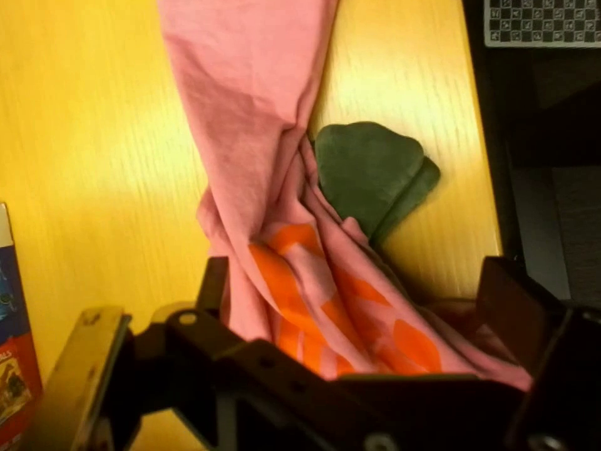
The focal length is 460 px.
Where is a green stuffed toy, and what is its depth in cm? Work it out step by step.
Pixel: (366, 173)
Opposite edges: (325, 126), (412, 211)
Size in pixels = sqrt((412 - 325)^2 + (211 - 126)^2) = 122 px
Physical size ≈ 7.8 cm
Depth = focal length * physical size / size in pixels = 460 * 7.8 / 122 = 29.4 cm
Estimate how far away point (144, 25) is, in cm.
36.1
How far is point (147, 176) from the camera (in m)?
0.367
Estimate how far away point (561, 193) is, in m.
0.951
